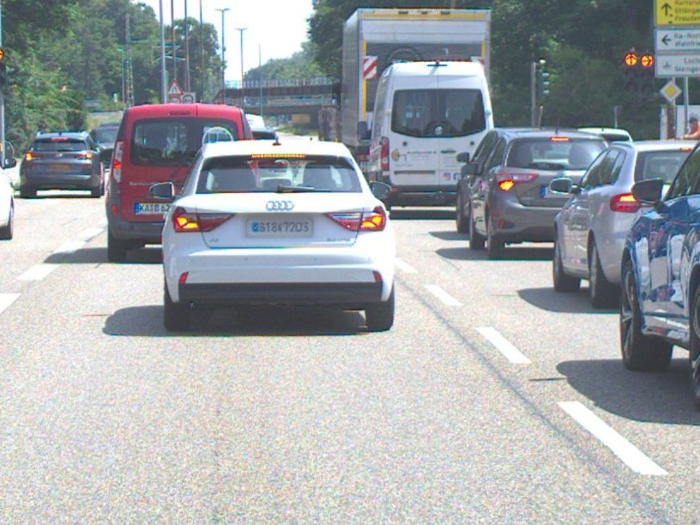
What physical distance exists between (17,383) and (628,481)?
5503 mm

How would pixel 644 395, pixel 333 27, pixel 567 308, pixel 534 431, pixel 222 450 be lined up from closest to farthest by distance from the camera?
pixel 222 450 < pixel 534 431 < pixel 644 395 < pixel 567 308 < pixel 333 27

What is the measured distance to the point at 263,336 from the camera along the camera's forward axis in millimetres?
21421

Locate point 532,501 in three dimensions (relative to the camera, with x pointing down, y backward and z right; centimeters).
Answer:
(98, -1223, 75)

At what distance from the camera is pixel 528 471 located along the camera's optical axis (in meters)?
13.3

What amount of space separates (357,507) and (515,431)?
123 inches

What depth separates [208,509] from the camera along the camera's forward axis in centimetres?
1180

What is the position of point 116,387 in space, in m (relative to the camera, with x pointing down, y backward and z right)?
(0.73, -17.26, -1.37)

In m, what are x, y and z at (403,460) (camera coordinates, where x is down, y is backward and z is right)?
(0.91, -13.73, 0.25)

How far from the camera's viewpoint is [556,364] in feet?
62.4

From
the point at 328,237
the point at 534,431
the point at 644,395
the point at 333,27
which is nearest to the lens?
the point at 534,431

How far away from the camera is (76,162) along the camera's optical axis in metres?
64.1

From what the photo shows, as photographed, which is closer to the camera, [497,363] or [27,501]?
[27,501]

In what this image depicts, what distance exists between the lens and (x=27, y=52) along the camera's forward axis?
76.0 meters

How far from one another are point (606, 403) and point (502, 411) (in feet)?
2.36

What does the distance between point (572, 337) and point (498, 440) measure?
693 centimetres

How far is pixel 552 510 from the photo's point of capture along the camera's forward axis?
39.2 feet

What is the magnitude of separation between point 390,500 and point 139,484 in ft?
3.82

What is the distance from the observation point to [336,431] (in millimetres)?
14963

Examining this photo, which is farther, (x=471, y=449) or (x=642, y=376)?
(x=642, y=376)

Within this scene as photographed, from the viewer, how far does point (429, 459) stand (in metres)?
13.8

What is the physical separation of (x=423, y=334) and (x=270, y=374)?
350 centimetres

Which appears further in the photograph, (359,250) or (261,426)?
(359,250)
